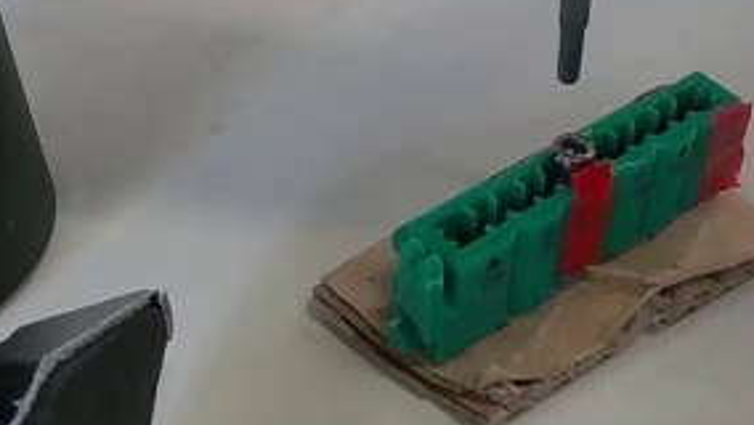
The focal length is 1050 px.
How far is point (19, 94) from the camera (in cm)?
11.6
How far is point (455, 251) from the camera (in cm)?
10.6
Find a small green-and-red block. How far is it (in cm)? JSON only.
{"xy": [487, 256], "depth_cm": 10.6}
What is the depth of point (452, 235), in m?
0.11
